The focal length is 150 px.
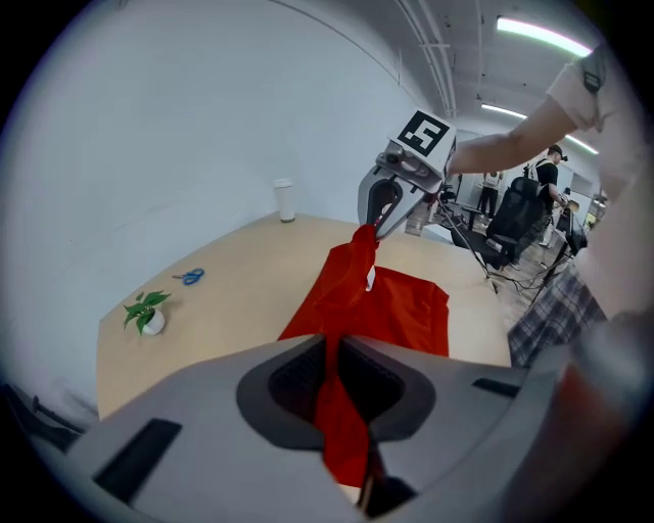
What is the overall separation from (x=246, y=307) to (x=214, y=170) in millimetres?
639

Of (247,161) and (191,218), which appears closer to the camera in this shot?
(191,218)

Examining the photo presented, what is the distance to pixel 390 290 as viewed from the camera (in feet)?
1.018

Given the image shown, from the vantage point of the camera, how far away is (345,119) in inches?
37.35

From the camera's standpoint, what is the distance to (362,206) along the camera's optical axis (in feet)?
0.743

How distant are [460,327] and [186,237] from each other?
37.91 inches

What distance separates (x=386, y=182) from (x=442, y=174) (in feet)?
0.264

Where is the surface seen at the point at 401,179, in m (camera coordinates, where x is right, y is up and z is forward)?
(0.102, 0.117, 0.196)

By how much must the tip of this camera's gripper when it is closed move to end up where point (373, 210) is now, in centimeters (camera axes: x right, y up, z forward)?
(5.9, 13.0, 11.9)

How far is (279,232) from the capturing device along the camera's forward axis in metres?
0.614

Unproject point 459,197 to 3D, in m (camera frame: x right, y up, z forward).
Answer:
(3.619, 1.759, 3.408)

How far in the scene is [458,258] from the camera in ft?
1.350

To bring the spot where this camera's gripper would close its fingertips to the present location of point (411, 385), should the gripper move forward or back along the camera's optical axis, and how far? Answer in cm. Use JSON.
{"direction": "back", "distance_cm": 6.2}

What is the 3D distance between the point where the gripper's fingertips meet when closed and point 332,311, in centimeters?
1.8

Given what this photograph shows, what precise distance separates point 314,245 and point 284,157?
0.621m

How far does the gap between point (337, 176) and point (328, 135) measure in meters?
0.317

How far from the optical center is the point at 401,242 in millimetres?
504

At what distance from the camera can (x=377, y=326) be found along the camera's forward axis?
9.19 inches

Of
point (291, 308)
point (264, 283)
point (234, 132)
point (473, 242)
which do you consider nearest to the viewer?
point (291, 308)

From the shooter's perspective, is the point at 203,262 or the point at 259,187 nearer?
the point at 203,262

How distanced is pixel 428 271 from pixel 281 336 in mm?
385

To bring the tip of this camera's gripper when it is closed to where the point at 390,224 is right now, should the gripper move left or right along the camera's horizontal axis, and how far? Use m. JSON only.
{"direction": "right", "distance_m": 0.077}

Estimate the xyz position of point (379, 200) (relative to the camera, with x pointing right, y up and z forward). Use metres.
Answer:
(0.083, 0.100, 0.242)

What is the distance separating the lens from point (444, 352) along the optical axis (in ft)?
0.635

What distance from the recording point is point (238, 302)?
0.312 meters

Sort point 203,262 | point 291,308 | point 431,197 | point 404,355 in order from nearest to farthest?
point 404,355, point 431,197, point 291,308, point 203,262

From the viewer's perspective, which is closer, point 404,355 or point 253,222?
point 404,355
